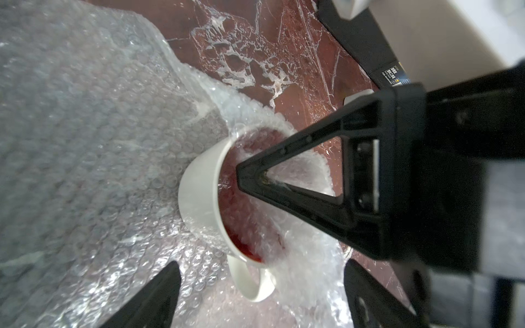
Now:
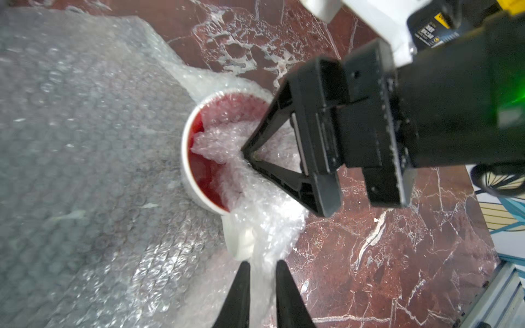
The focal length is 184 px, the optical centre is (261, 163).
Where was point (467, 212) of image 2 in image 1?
hidden
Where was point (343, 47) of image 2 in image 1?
[328, 74]
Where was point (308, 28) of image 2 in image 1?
[301, 50]
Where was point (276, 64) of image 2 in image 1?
[272, 83]
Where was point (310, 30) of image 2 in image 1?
[302, 53]
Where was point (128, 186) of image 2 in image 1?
[105, 214]
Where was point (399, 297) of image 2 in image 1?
hidden
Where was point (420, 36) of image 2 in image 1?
[385, 75]
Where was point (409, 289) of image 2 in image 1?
hidden
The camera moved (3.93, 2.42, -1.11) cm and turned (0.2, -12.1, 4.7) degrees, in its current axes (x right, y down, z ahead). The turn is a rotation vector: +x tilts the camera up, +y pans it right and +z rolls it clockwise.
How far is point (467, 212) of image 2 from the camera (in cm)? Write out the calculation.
In image 1: hidden, so can't triangulate
Estimated depth ~ 39.7 cm
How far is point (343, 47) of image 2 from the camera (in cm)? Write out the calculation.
In image 1: (328, 74)
Lens distortion: small, but non-square pixels can throw off triangulation
Estimated depth ~ 33.0 cm
